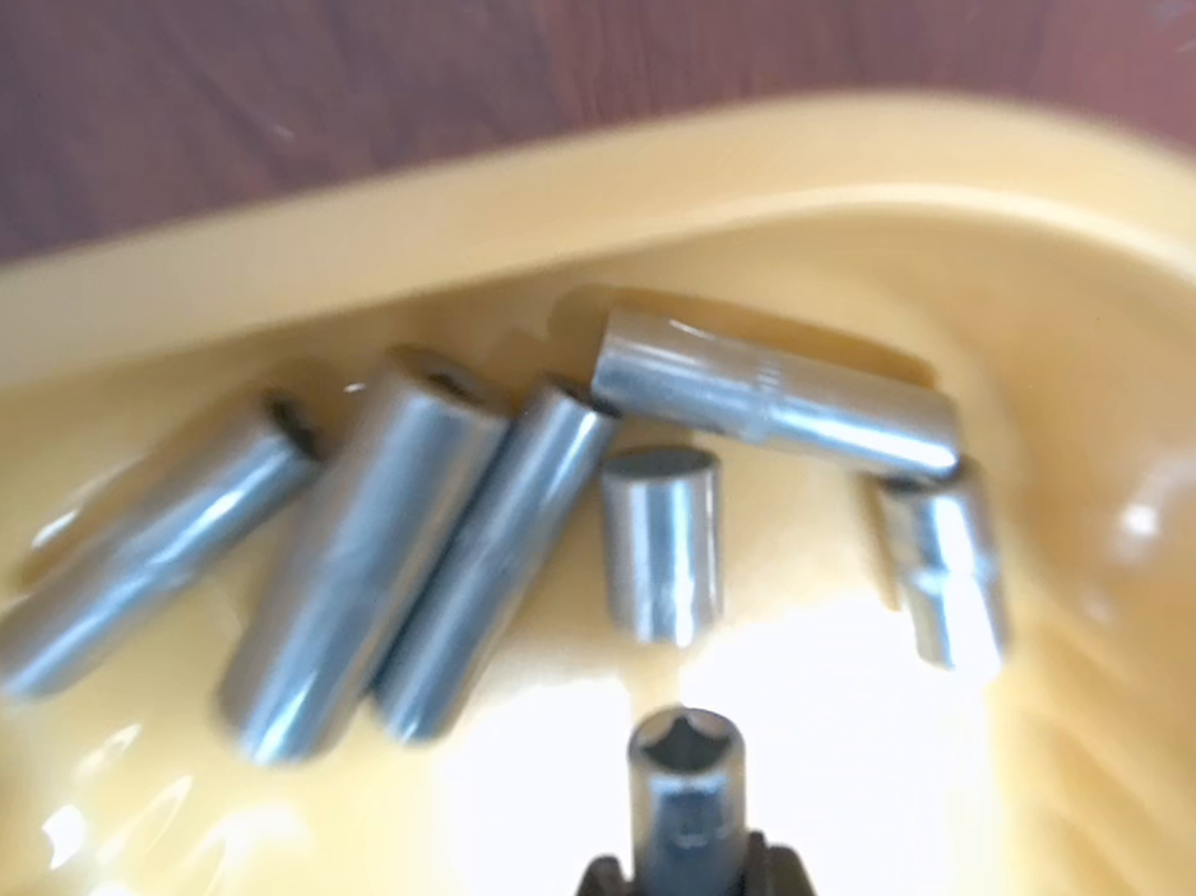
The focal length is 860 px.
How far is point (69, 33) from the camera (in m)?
0.106
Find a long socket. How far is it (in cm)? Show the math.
Location: (379, 514)
Opposite edges: (293, 529), (416, 596)
Apparent span = √((416 − 293)² + (596 − 529)²) = 140 px
True span ≈ 1.7 cm
Distance from the camera = focal length × true span / apparent span = 860 × 1.7 / 140 = 10.4 cm
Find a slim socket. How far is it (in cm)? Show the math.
Location: (685, 376)
Opposite edges: (600, 354), (960, 444)
Apparent span = √((960 − 600)² + (444 − 354)²) = 371 px
True span ≈ 5.0 cm
Distance from the camera = focal length × true span / apparent span = 860 × 5.0 / 371 = 11.6 cm
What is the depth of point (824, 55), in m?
0.115
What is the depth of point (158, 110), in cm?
10.9
